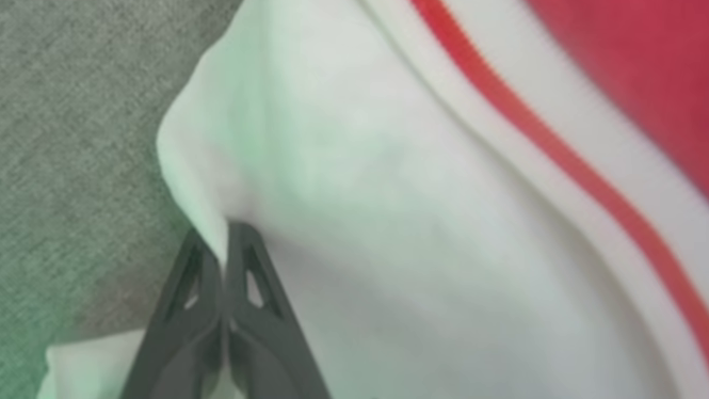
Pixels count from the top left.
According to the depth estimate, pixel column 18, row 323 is 9.3 cm from the camera.
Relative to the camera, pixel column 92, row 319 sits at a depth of 9.8 cm.
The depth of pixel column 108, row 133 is 9.4 cm.
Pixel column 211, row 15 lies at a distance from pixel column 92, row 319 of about 6.5 cm.
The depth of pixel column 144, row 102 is 9.6 cm.
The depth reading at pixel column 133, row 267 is 9.9 cm.
